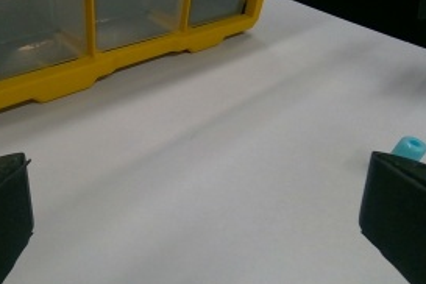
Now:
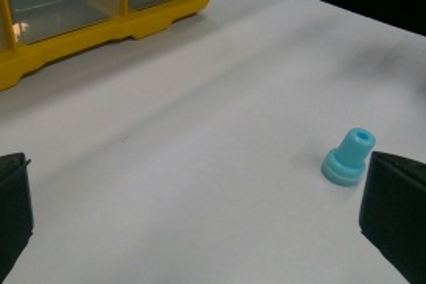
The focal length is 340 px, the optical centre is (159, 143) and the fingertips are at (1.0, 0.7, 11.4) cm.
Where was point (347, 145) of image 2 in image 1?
[401, 150]
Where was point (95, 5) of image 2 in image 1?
[156, 21]
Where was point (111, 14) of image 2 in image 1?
[172, 29]
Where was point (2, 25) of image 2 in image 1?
[85, 34]
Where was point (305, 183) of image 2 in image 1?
[357, 185]
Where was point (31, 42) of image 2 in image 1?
[106, 50]
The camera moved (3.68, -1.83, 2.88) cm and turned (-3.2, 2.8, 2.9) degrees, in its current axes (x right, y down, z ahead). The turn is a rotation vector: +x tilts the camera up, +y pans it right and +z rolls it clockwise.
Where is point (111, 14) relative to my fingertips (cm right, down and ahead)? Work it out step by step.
Same point in image 1: (172, 29)
Lens distortion: small
With the camera's turn undone = (172, 29) rotated by (3.2, -2.8, -2.9) degrees = (149, 7)
Disparity in x = 149 - 111 = 38 px
Pixels from centre = 149 - 159 = -10 px
Depth = (focal length · move right - pixels from centre · move ahead) / disparity = (340 · 3.68 - (-10) · 2.88) / 38 = (1251.2 - (-28.8)) / 38 = 1280 / 38 = 33.7 cm
Right of the camera = (x - centre x) · depth / focal length = (111 - 159) · 33.7 / 340 = -4.8 cm
Down from the camera = (y - centre y) · depth / focal length = (14 - 143) · 33.7 / 340 = -12.8 cm
From the fingertips = (right, down, depth) - fingertips = (-4.8, -12.8, 33.7) - (1.0, 0.7, 11.4) = (-5.8, -13.5, 22.3) cm
Between the fingers? no
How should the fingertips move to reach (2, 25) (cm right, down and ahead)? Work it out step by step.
Same point in image 1: (85, 34)
Lens distortion: small
With the camera's turn undone = (85, 34) rotated by (3.2, -2.8, -2.9) degrees = (60, 16)
Disparity in x = 60 - 2 = 58 px
Pixels from centre = 60 - 159 = -99 px
Depth = (focal length · move right - pixels from centre · move ahead) / disparity = (340 · 3.68 - (-99) · 2.88) / 58 = (1251.2 - (-285.12)) / 58 = 1536.32 / 58 = 26.5 cm
Right of the camera = (x - centre x) · depth / focal length = (2 - 159) · 26.5 / 340 = -12.2 cm
Down from the camera = (y - centre y) · depth / focal length = (25 - 143) · 26.5 / 340 = -9.2 cm
From the fingertips = (right, down, depth) - fingertips = (-12.2, -9.2, 26.5) - (1.0, 0.7, 11.4) = (-13.2, -9.9, 15.1) cm
Between the fingers? no
